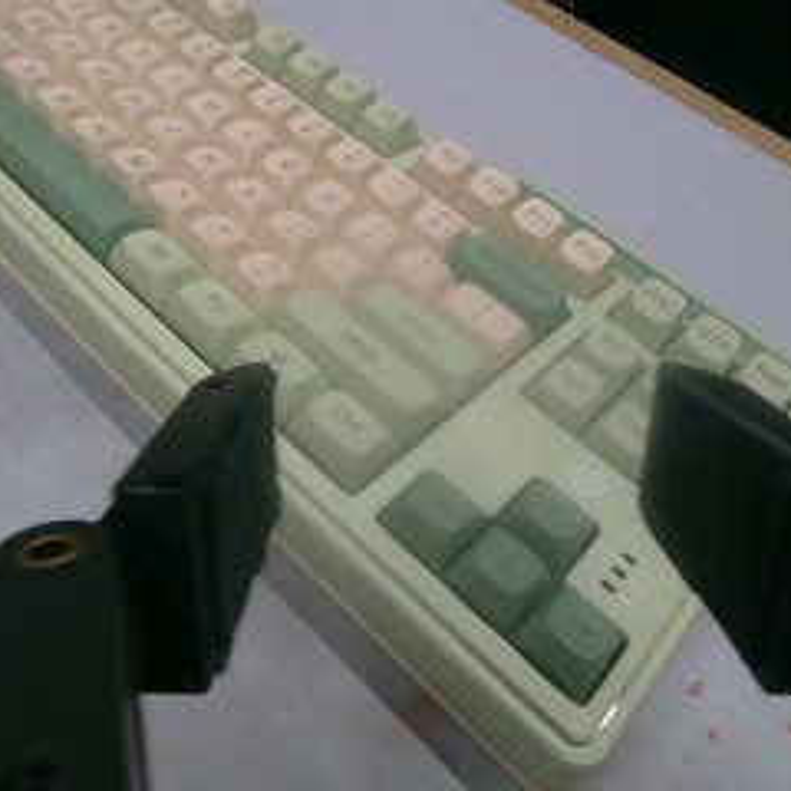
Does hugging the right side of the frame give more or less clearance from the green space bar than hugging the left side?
More
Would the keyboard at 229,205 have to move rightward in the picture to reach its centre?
Yes
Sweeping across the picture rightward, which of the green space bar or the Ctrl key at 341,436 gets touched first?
The green space bar
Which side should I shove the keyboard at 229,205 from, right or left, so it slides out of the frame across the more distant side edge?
Left
